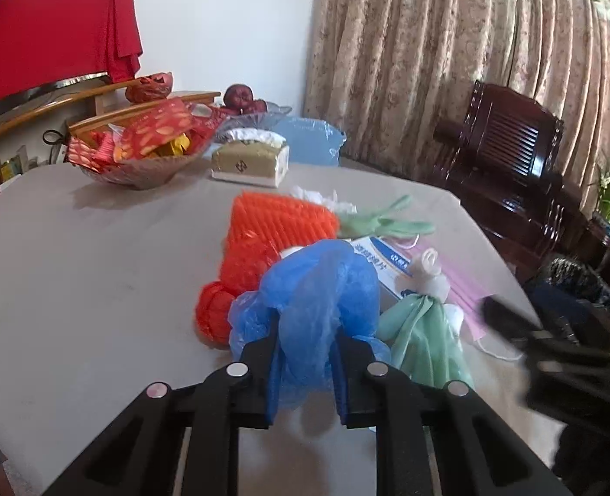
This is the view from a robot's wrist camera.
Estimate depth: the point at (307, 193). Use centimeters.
Depth: 33.5 cm.
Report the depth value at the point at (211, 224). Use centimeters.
It's about 32.6 cm away.
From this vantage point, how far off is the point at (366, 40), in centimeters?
It's roughly 165.2 cm from the lens.
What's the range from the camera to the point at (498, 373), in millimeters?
Roughly 182 mm from the viewpoint.
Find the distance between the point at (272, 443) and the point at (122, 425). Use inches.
About 4.9 in apart.
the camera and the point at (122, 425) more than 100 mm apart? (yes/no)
No
